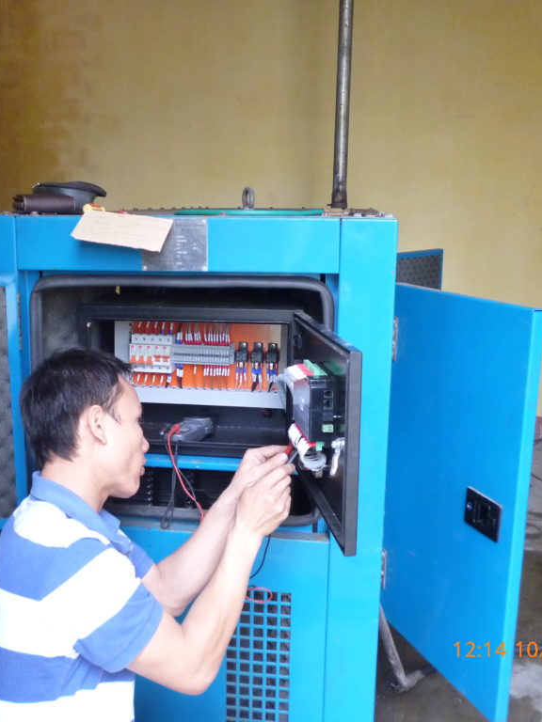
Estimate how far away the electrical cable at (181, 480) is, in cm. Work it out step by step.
Edges: (194, 423), (199, 517)
Physical size ≈ 18.4 cm
Apparent size = √((199 - 194)² + (517 - 423)²) = 94 px
Focal length ≈ 780 px
Depth = focal length · physical size / apparent size = 780 · 18.4 / 94 = 152.7 cm
